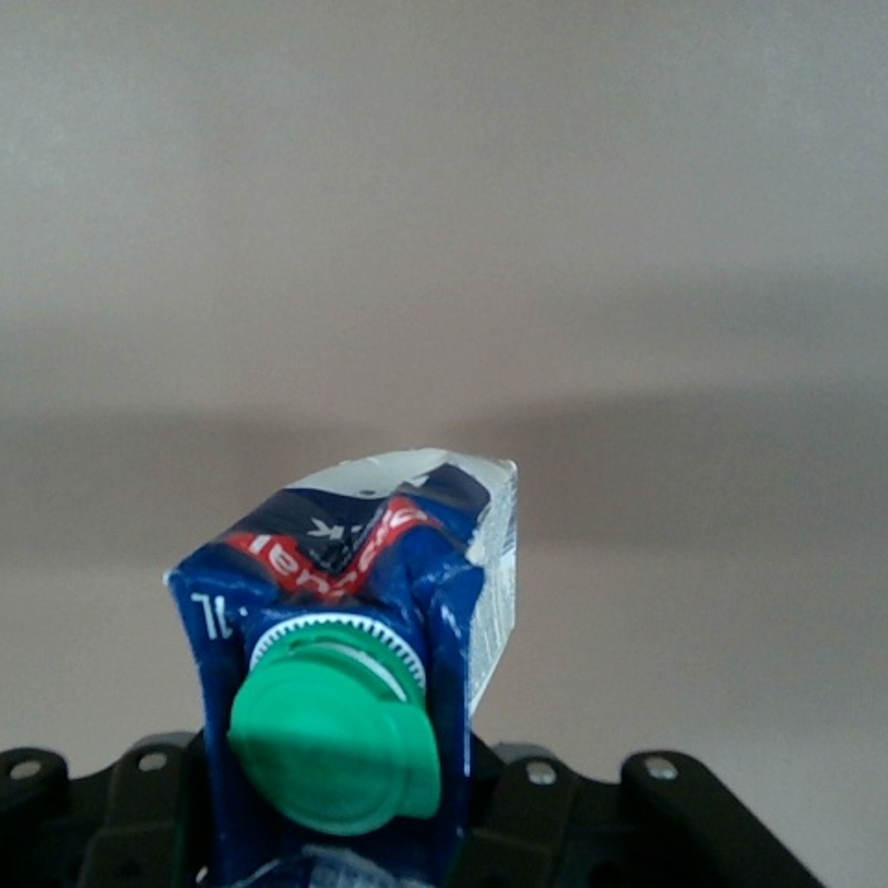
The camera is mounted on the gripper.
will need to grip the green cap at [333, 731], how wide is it 3.3 cm.
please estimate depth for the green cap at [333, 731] 11.1 cm.
